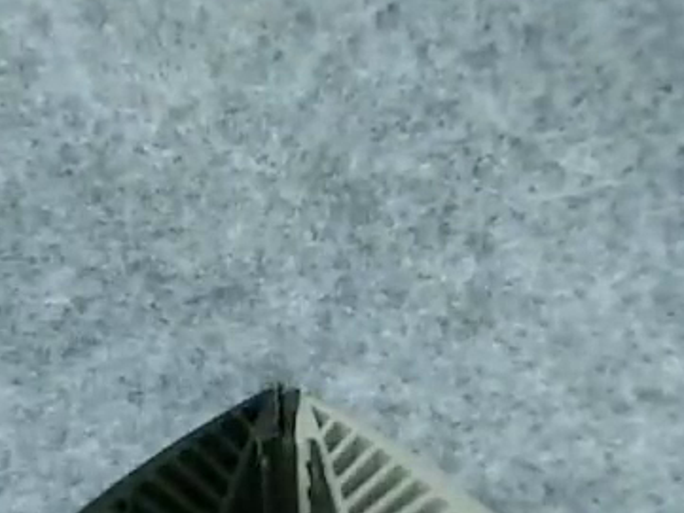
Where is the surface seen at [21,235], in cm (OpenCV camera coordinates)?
(-4.3, -0.3, 11.5)

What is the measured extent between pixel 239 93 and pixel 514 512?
68mm

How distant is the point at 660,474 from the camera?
11.5 cm

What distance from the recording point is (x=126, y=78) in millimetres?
109

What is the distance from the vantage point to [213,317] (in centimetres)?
11.5

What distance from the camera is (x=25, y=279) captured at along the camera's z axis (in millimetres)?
117

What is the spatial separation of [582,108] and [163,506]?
0.068 meters

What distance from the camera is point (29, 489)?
124 mm

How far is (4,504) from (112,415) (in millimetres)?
23

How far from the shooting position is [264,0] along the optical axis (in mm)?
105

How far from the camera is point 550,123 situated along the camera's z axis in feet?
0.347

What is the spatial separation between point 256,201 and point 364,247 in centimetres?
1.5

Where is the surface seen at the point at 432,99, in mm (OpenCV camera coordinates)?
(11, -19, 106)

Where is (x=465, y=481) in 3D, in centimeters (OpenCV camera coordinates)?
(1.7, 3.1, 11.7)

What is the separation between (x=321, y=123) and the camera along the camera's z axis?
0.355 ft

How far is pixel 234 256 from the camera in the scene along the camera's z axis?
11.3 cm

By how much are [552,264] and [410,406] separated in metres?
0.027

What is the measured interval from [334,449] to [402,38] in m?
0.051
